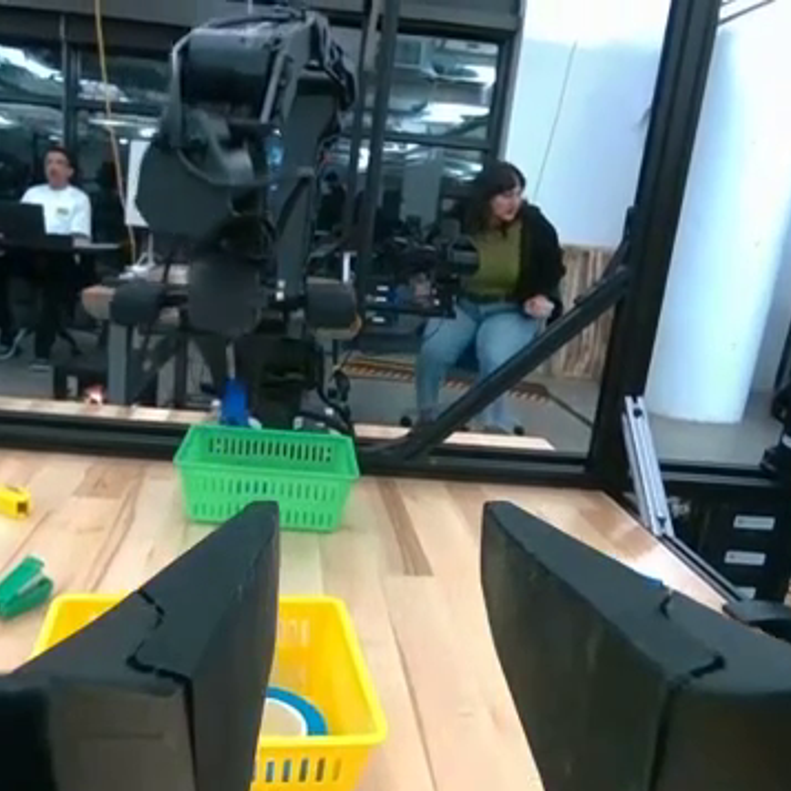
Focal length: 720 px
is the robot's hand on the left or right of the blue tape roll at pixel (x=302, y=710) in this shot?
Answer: right
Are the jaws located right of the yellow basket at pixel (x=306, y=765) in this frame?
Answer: yes
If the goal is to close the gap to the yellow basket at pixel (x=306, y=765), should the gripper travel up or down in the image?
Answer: down
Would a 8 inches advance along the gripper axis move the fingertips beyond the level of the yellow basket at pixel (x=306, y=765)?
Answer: yes
